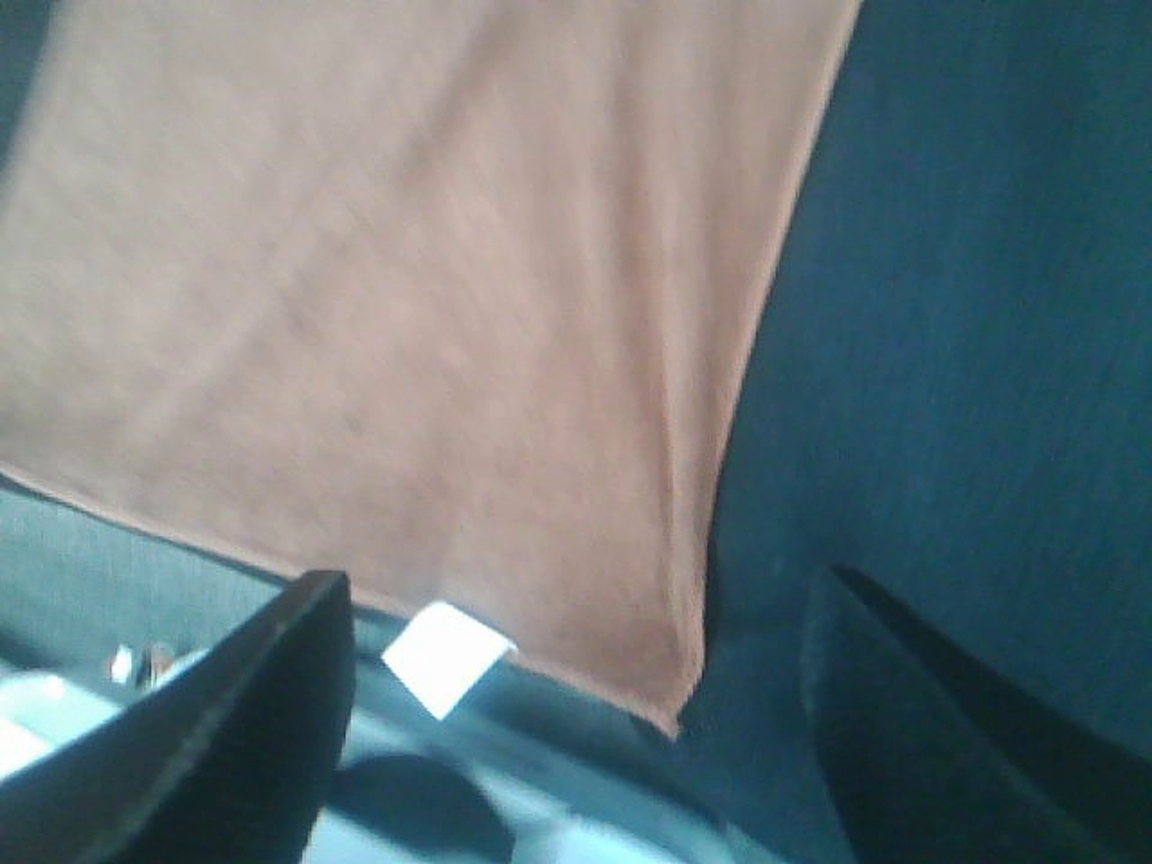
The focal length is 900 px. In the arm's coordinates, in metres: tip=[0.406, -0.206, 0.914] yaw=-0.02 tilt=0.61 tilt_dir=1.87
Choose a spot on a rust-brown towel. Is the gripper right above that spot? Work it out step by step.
Rust-brown towel: at (382, 288)
Where the gripper would land: (676, 612)
Offset right in the image ≈ -0.102 m
Offset up in the image ≈ 0.111 m
Image right, in the arm's axes = (cos(yaw), sin(yaw)) = (cos(-0.02), sin(-0.02)) = (1.000, -0.020)
Image up, in the arm's axes = (-sin(yaw), cos(yaw)) = (0.020, 1.000)
Move = offset right × image right + offset up × image up = -0.102 × (1.000, -0.020) + 0.111 × (0.020, 1.000) = (-0.100, 0.113) m
Target = tip + move = (0.406, -0.206) + (-0.100, 0.113) = (0.306, -0.093) m
Distance to move = √((-0.100)² + 0.113²) = 0.151 m
Lined up (within 0.02 m)? 0.151 ≥ 0.02, so no
